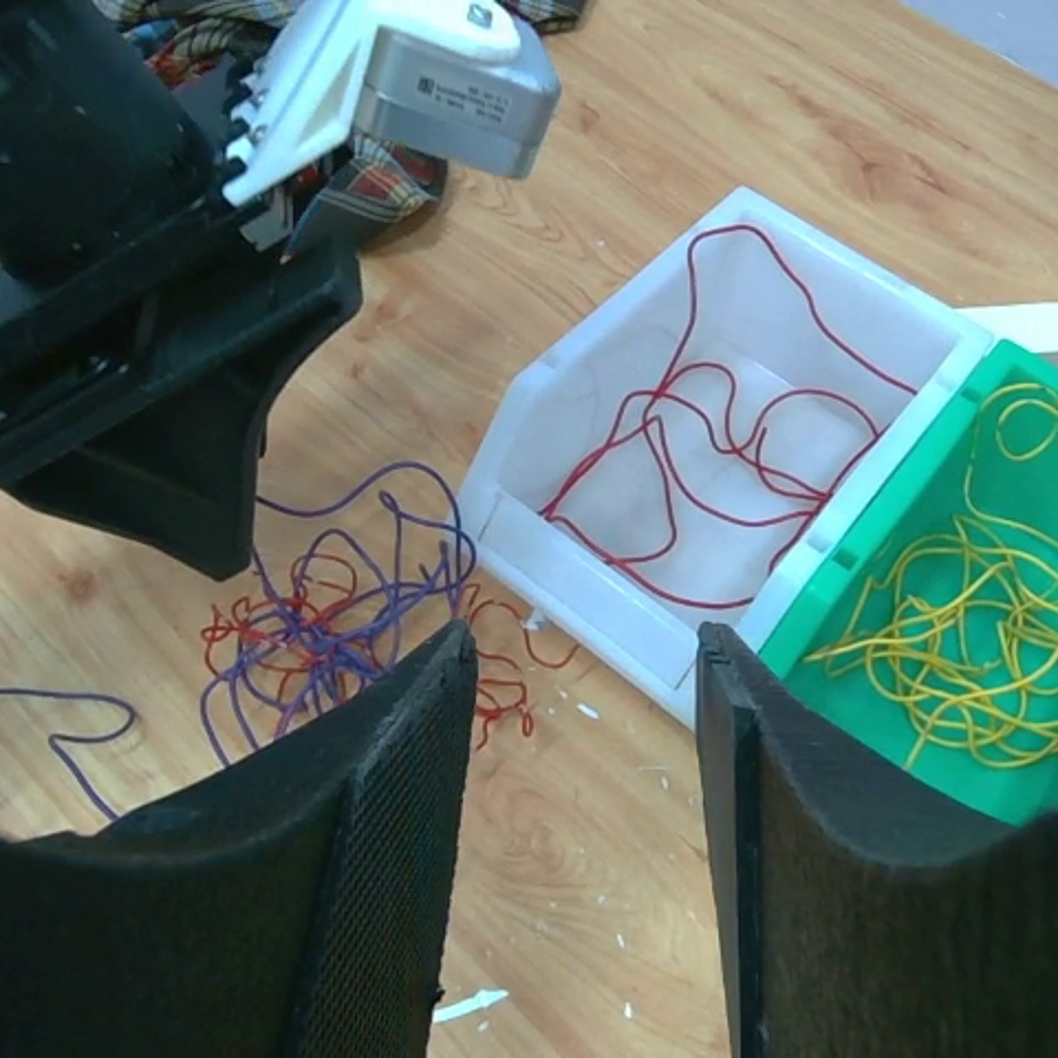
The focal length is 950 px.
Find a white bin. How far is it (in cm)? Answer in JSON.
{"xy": [911, 336], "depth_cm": 36.3}
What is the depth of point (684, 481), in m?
0.40
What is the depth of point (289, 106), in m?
0.20
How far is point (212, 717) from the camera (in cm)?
33.6
